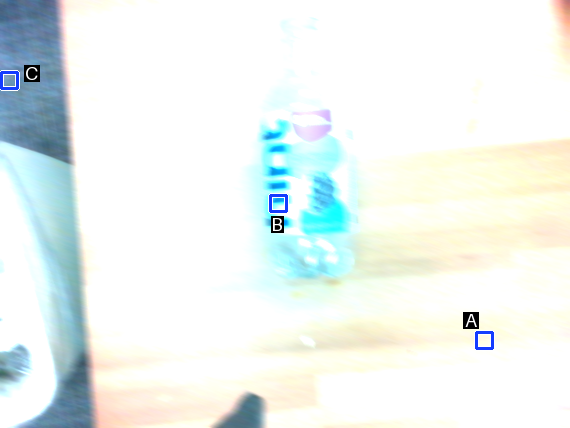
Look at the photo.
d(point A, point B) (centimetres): 18.7
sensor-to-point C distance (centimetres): 103.0
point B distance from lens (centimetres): 35.7
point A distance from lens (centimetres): 40.2
